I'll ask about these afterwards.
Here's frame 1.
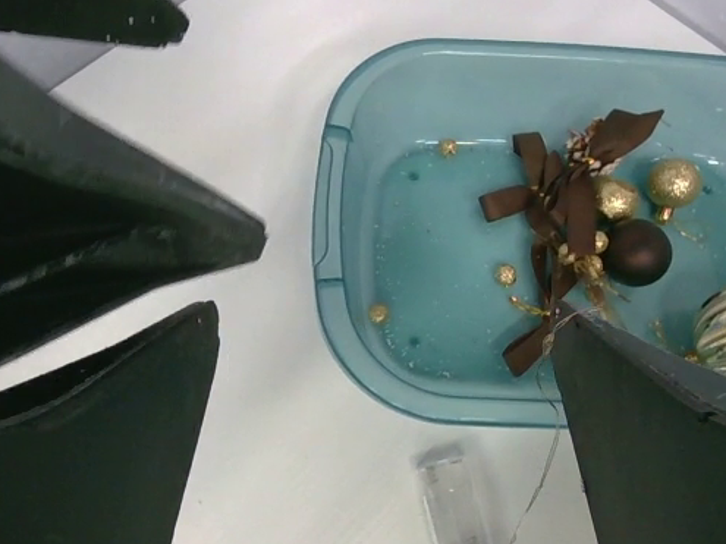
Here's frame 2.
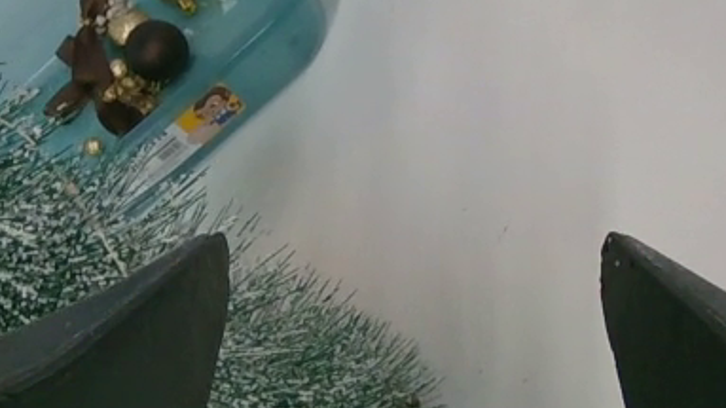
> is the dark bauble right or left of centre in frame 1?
right
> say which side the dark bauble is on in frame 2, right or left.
left
